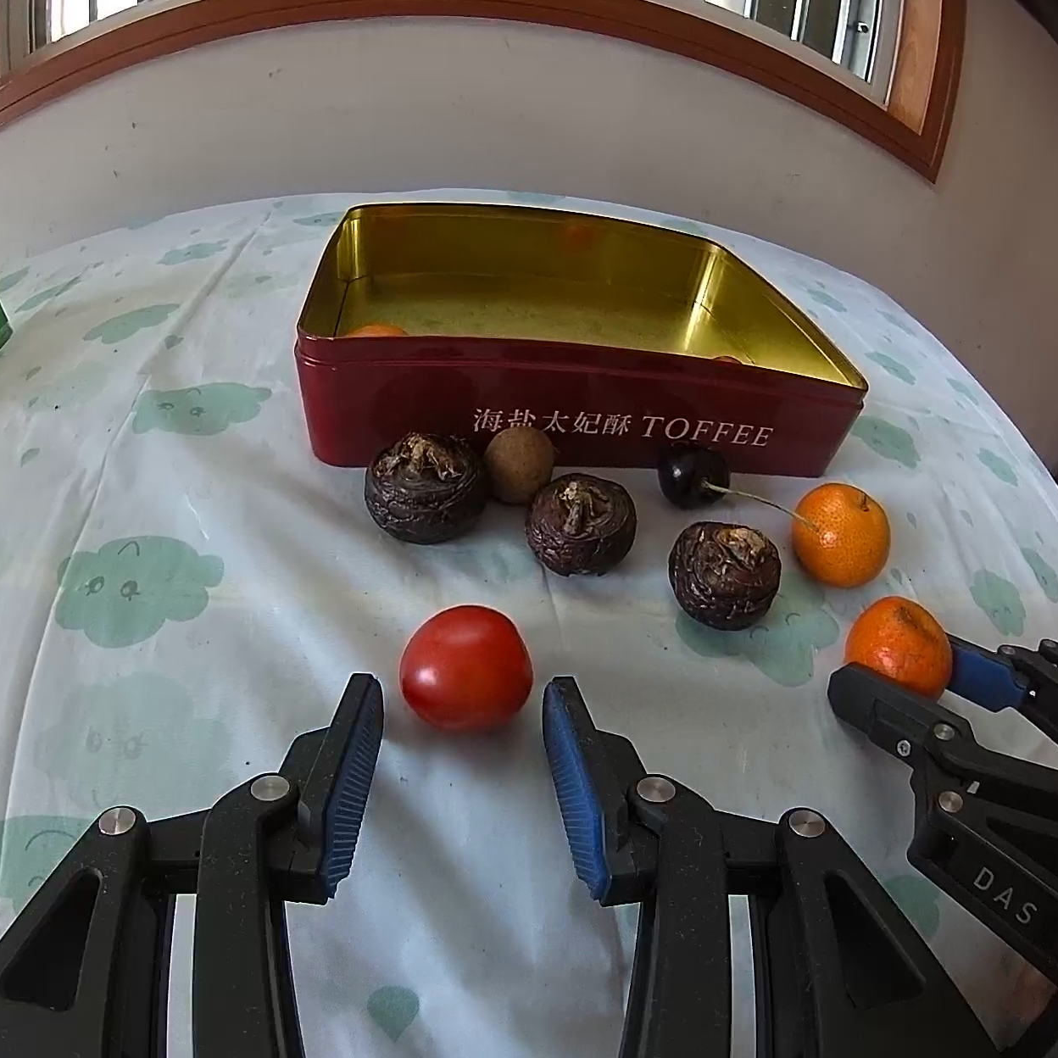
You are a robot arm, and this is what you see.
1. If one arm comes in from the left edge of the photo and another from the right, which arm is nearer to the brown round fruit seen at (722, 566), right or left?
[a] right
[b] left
a
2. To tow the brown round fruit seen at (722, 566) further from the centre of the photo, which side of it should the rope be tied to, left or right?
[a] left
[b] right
b
